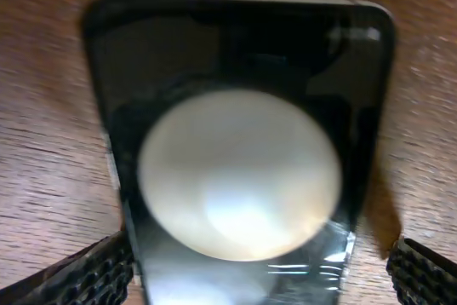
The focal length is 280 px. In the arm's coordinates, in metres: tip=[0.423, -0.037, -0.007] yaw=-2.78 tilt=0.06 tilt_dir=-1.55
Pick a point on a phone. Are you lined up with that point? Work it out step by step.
Phone: at (242, 127)
Going straight down, the gripper lands at: (265, 250)
Error right in the picture ~ -0.005 m
Error up in the picture ~ 0.046 m
Picture right, in the arm's axes = (cos(yaw), sin(yaw)) = (cos(-2.78), sin(-2.78)) = (-0.935, -0.354)
Picture up, in the arm's axes = (-sin(yaw), cos(yaw)) = (0.354, -0.935)
Move = error right * picture right + error up * picture up = -0.005 * (-0.935, -0.354) + 0.046 * (0.354, -0.935) = (0.021, -0.041) m
Goal = tip + move = (0.423, -0.037) + (0.021, -0.041) = (0.444, -0.078) m
Length of the move = sqrt(0.021**2 + (-0.041)**2) = 0.046 m
Lined up (within 0.02 m)? 0.046 >= 0.02, so no
